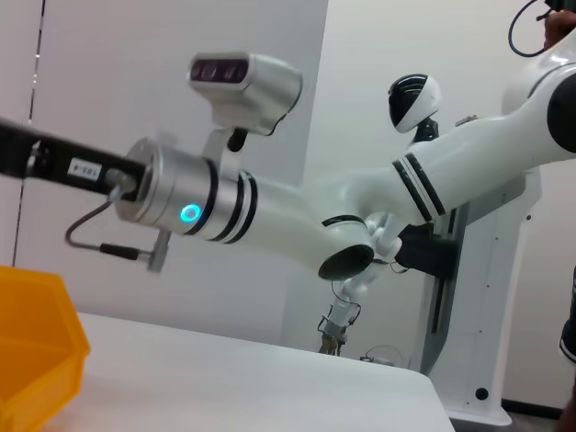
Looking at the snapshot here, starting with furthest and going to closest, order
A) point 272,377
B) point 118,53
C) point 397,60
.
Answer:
point 397,60, point 118,53, point 272,377

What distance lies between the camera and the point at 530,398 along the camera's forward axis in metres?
2.842

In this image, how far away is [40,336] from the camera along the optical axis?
0.460 m

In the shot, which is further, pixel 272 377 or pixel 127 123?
pixel 127 123

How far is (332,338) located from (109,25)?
1.460m

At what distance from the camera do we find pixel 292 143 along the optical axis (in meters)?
0.802

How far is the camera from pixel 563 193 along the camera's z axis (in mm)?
2660

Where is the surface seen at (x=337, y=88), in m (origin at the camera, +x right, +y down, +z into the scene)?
(0.218, -0.560, 2.472)

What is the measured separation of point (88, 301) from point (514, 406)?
268.0cm

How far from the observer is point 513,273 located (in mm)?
1934

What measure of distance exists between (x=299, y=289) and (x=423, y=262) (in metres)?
0.744

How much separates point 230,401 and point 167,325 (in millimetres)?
284

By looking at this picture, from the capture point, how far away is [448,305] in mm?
1970

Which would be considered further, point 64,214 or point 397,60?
point 397,60

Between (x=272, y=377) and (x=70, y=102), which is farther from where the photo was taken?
(x=70, y=102)

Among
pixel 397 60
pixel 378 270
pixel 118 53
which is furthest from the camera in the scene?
pixel 397 60

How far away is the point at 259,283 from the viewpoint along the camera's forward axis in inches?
32.10

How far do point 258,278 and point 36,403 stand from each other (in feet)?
1.473

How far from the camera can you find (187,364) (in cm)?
63.7

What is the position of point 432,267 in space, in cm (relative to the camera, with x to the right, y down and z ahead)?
(49.9, 17.7, 194.9)

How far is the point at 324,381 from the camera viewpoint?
2.123 ft

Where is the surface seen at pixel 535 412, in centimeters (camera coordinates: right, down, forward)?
(125.8, 100.1, 289.2)

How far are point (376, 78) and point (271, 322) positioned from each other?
1856 mm
